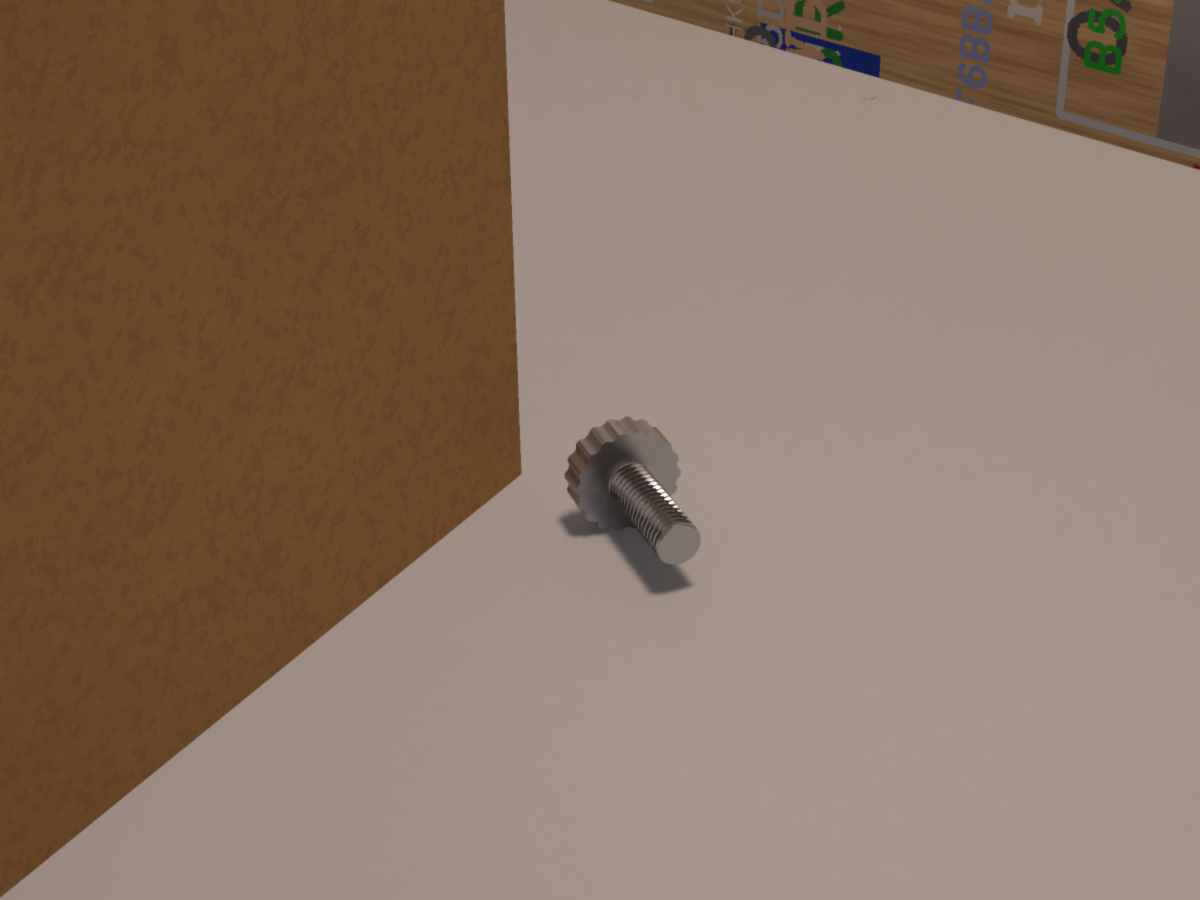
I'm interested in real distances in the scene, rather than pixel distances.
Query: For the log: distance between the point at [356, 243] and the point at [708, 491]?
Result: roughly 110 mm
Query: What distance is the bolt at [632, 486] from the camera at?
Result: The bolt at [632, 486] sits about 435 mm away.
Query: Is the point at [708, 491] farther from the camera than the point at [533, 47], or is it the other way around?
Result: Farther: the point at [533, 47]
